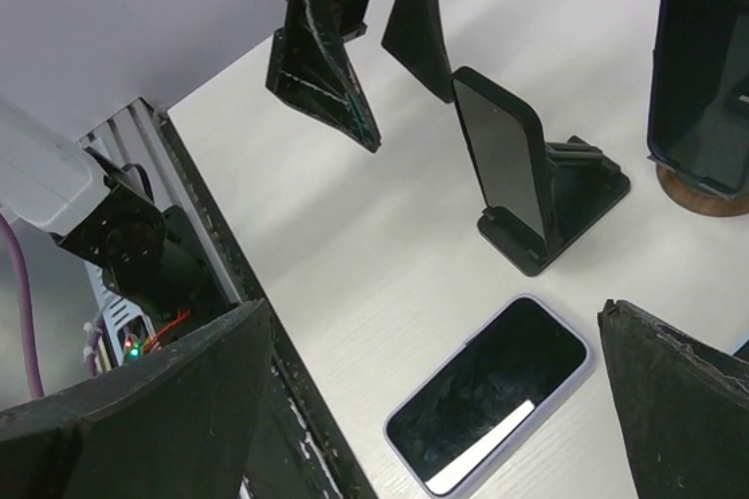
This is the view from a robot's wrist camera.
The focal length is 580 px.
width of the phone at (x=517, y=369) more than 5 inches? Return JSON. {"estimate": false}
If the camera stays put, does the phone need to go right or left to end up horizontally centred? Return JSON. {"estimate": "left"}
